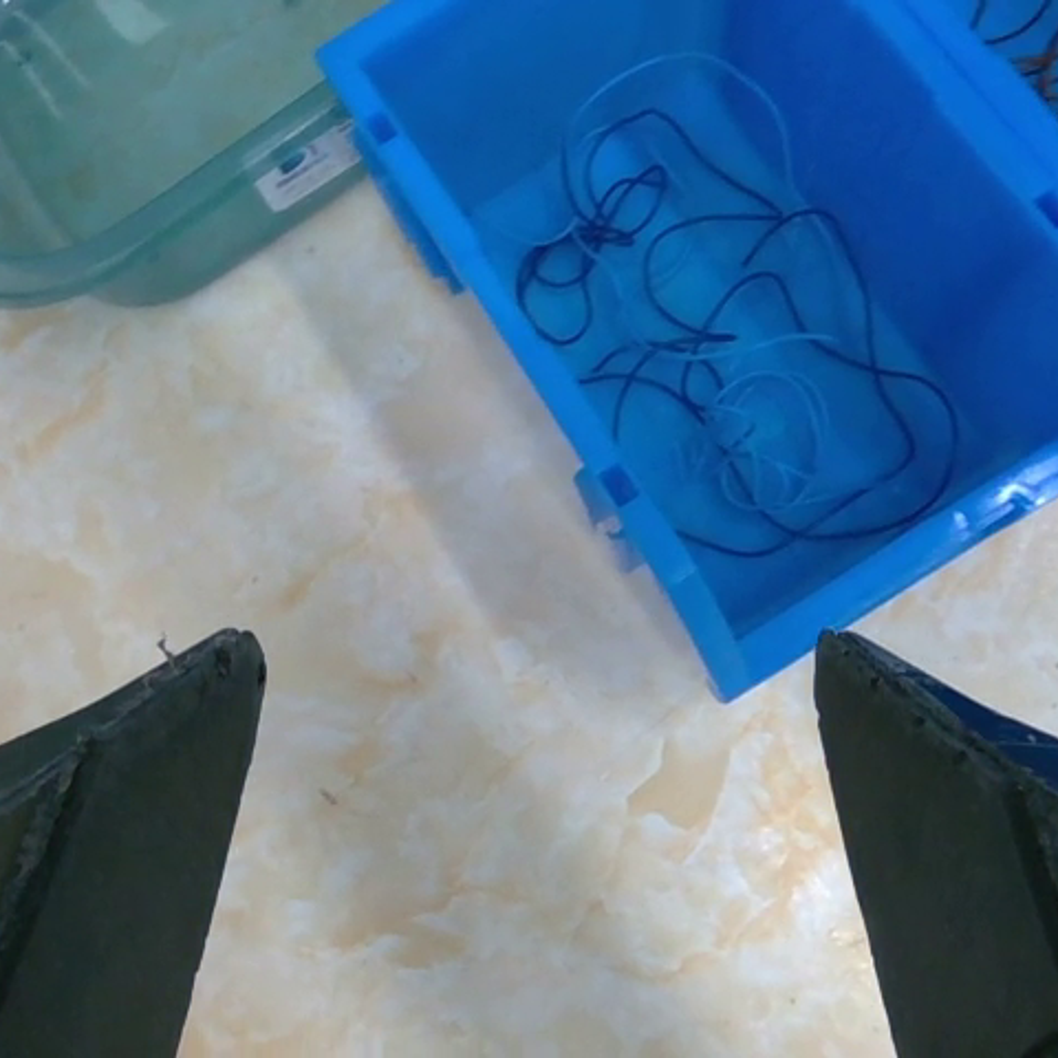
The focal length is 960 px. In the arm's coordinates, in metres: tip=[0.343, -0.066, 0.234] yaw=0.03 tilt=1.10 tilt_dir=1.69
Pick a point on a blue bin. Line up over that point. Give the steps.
Blue bin: pixel (631, 153)
Where the gripper would land: (639, 705)
Gap right in the picture: about 0.003 m
Gap up in the picture: about 0.224 m
Picture right, in the arm's axes = (cos(yaw), sin(yaw)) = (cos(0.03), sin(0.03)) = (1.000, 0.030)
Picture up, in the arm's axes = (-sin(yaw), cos(yaw)) = (-0.030, 1.000)
Move = gap right * picture right + gap up * picture up = 0.003 * (1.000, 0.030) + 0.224 * (-0.030, 1.000) = (-0.004, 0.224) m
Goal = tip + move = (0.343, -0.066) + (-0.004, 0.224) = (0.339, 0.158) m
Distance to move = sqrt((-0.004)^2 + 0.224^2) = 0.224 m
Already lined up (within 0.02 m)? 0.224 >= 0.02, so no
